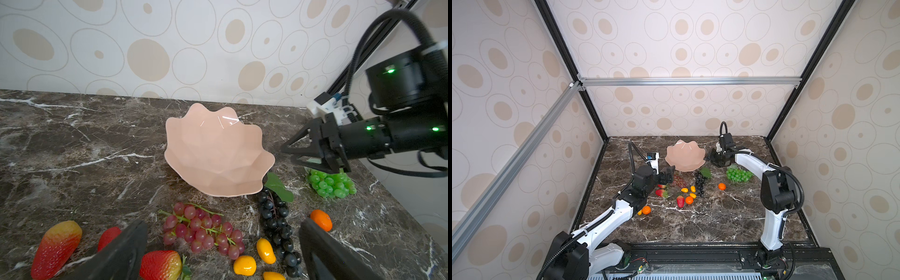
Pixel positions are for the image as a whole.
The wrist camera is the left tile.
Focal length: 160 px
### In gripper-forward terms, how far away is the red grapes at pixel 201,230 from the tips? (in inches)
4

